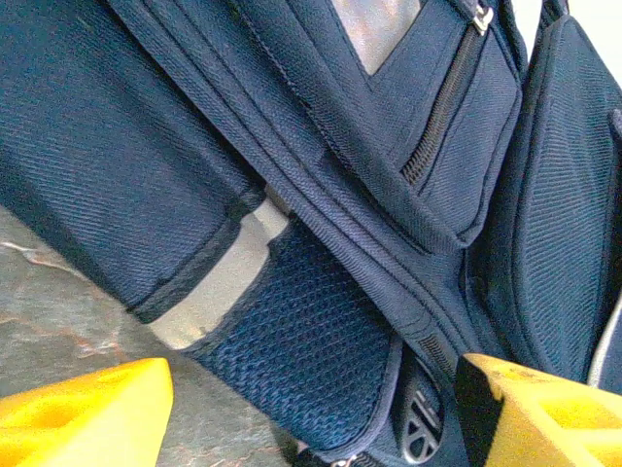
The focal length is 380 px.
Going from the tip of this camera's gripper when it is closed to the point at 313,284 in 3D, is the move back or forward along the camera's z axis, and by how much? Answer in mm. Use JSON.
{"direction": "forward", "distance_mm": 21}

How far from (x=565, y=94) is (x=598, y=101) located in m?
0.054

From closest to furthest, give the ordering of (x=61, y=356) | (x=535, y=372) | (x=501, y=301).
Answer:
(x=535, y=372)
(x=61, y=356)
(x=501, y=301)

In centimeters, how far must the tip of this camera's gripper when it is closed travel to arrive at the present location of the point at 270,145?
5.8

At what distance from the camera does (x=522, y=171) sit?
159 mm

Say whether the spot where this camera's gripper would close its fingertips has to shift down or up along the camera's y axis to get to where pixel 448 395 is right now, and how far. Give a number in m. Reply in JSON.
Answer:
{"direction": "down", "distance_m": 0.025}

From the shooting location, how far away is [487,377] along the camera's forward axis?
76mm

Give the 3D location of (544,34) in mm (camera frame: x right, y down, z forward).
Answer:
(129, -108, 204)

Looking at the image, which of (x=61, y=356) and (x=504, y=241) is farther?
(x=504, y=241)

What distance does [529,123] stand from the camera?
0.563 feet

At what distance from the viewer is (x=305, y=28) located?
0.318 feet

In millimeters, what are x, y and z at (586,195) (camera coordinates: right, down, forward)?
(148, -21, 199)

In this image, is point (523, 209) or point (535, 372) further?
point (523, 209)

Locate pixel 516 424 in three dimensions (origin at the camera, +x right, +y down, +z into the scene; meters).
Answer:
(0.036, 0.033, 0.065)

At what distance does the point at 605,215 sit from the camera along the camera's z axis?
0.215 meters

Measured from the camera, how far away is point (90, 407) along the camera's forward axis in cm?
6.9

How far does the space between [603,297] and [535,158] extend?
0.316 feet

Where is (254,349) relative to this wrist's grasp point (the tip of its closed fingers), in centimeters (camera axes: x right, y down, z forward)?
(-1.5, -0.4, 0.7)

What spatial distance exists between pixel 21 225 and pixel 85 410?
2.55 inches

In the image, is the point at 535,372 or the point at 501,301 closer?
the point at 535,372

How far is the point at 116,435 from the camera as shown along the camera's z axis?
7.2cm

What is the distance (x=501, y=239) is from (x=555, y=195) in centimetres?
4.9

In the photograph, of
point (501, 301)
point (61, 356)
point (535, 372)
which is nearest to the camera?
point (535, 372)

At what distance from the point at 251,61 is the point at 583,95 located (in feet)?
0.688

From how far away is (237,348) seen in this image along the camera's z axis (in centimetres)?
9.9

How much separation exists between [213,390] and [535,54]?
0.723ft

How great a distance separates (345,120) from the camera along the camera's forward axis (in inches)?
3.94
